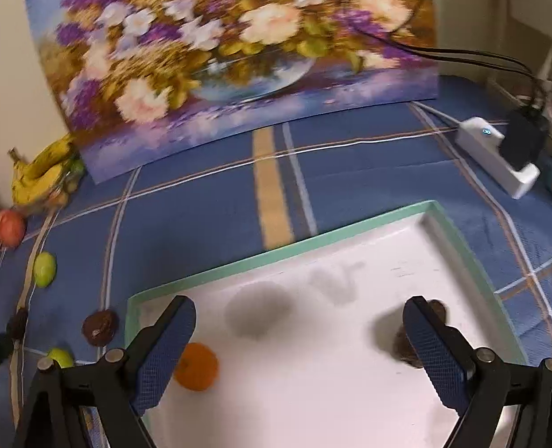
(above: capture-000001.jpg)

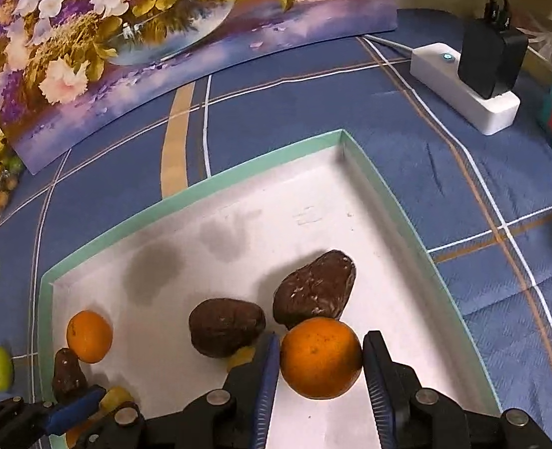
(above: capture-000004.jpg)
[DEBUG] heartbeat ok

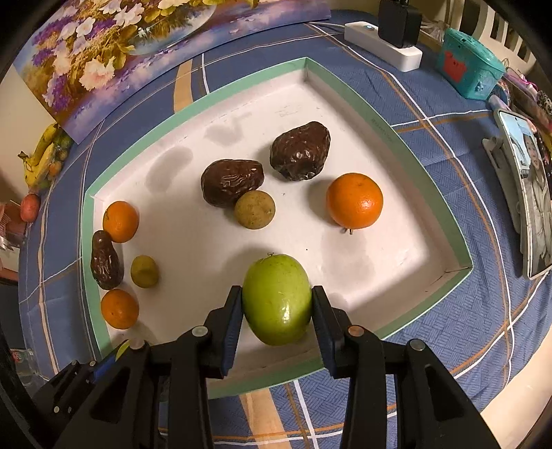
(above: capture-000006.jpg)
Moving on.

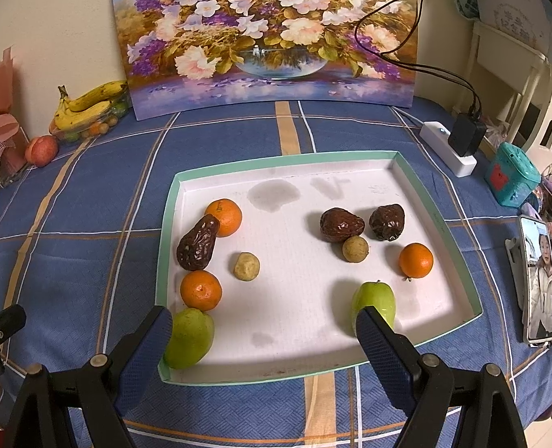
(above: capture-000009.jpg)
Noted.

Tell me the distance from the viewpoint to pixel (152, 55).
35.0 cm.
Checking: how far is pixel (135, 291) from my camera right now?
21.6 cm.
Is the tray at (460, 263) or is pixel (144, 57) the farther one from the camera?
Pixel (144, 57).
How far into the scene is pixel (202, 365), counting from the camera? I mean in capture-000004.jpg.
17.3 cm.
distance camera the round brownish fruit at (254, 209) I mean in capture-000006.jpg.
12.7 cm.
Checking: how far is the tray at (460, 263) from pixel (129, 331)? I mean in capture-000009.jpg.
33.3 cm.
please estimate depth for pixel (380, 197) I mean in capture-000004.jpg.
18.3 cm.
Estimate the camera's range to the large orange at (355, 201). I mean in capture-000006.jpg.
11.0 cm.
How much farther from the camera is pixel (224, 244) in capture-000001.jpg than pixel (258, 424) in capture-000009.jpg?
11.1 cm.
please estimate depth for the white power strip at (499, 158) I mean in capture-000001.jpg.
22.1 cm.
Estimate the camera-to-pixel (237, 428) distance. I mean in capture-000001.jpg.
16.0 cm.
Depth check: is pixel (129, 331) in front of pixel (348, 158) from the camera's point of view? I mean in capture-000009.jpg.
Yep.
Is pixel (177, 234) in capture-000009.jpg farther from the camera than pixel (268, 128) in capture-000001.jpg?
Nope.
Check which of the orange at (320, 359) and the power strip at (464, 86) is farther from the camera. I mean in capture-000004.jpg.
The power strip.
